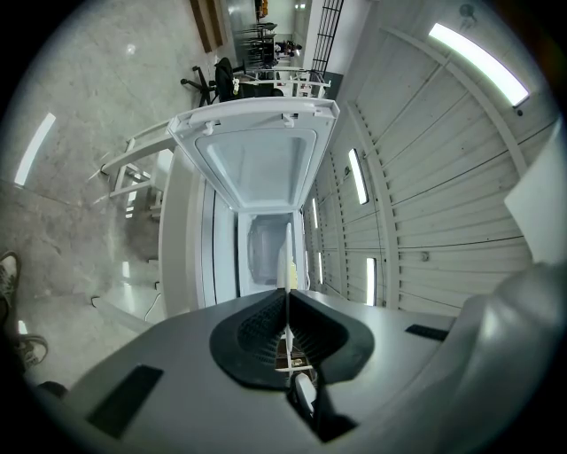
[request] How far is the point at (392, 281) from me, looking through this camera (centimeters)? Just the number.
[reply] 169.3
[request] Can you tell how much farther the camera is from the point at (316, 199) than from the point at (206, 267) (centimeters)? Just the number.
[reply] 478.8
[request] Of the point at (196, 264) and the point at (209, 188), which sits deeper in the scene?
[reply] point at (209, 188)
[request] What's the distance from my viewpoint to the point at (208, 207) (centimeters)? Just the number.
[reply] 32.1
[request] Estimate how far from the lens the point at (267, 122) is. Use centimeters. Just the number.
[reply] 15.3
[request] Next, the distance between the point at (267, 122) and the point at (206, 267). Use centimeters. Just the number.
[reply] 33.1
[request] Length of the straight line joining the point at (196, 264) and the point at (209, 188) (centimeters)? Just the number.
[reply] 19.7
